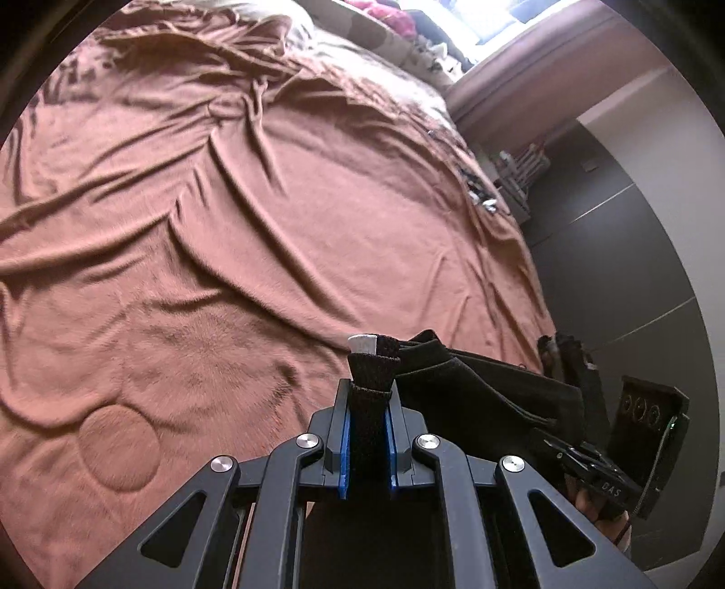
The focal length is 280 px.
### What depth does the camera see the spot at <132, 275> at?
0.137m

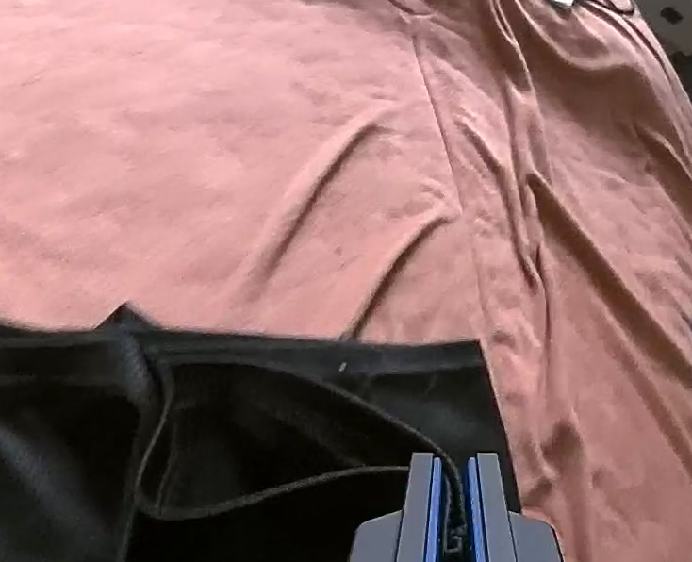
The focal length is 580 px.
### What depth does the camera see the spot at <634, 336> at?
0.359m

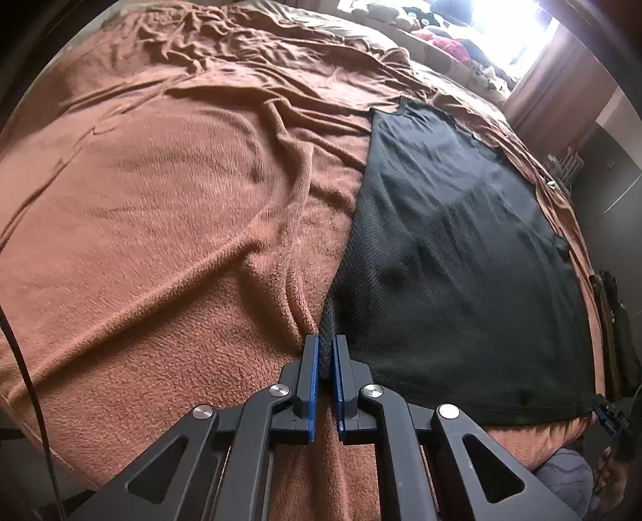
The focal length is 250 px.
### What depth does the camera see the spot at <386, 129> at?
0.270m

